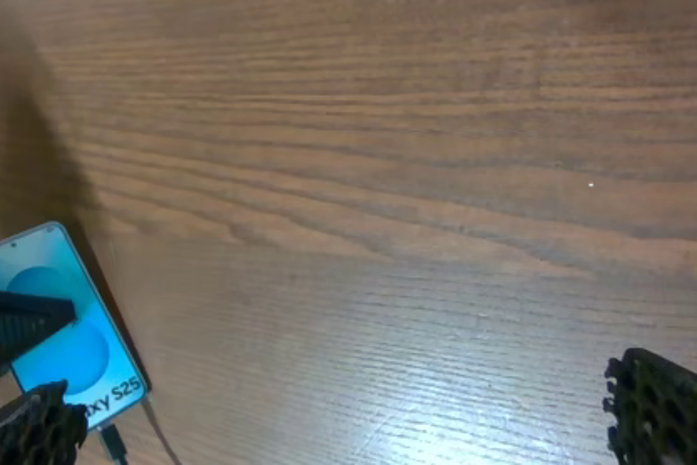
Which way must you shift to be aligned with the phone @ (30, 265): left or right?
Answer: left
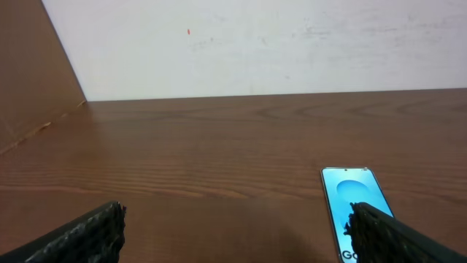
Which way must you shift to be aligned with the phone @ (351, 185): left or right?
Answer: right
